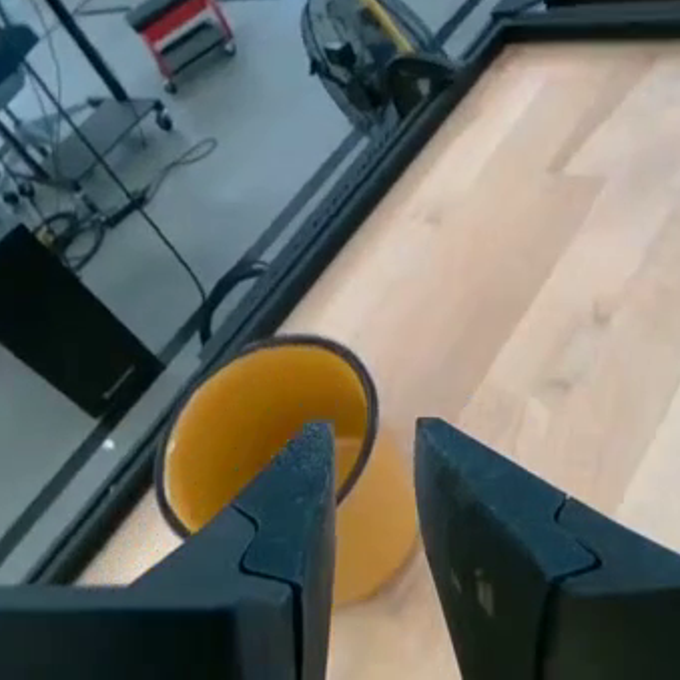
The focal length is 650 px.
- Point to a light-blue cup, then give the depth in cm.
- I can't answer that: there isn't a light-blue cup in the photo.
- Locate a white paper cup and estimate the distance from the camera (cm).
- I can't find the white paper cup in this picture.
